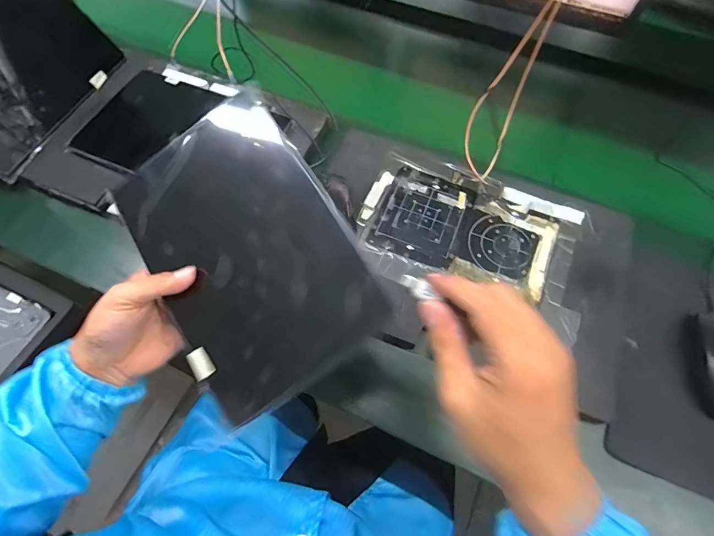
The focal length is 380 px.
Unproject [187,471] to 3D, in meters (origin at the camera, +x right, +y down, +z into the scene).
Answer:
(-0.222, 0.266, 0.493)

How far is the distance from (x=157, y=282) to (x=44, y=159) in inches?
14.11

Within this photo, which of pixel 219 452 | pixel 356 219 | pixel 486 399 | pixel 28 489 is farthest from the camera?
pixel 219 452

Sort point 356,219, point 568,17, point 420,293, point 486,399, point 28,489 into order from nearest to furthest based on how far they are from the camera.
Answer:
point 486,399 < point 420,293 < point 28,489 < point 356,219 < point 568,17

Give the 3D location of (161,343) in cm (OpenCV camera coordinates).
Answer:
(-18.4, 7.0, 35.4)

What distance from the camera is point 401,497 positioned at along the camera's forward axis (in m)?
0.553

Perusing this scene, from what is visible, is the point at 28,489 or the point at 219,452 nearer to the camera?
the point at 28,489

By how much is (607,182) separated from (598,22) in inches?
10.91

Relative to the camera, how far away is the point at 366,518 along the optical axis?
1.675 ft

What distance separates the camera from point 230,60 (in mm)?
603

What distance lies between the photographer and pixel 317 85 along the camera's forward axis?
0.777 metres

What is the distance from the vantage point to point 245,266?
12.62 inches

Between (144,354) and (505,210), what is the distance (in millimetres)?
434

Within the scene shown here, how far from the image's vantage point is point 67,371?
324mm

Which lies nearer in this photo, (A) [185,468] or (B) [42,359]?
(B) [42,359]

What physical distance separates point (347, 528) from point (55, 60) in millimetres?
1271

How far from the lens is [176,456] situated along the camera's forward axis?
0.533 meters

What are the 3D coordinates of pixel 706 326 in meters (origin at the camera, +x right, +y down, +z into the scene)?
(0.395, 0.066, 0.427)

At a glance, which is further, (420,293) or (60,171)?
(60,171)

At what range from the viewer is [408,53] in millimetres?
797

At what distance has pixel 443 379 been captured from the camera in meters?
0.234

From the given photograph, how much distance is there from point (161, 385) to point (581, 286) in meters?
0.944

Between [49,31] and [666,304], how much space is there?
136.1 centimetres
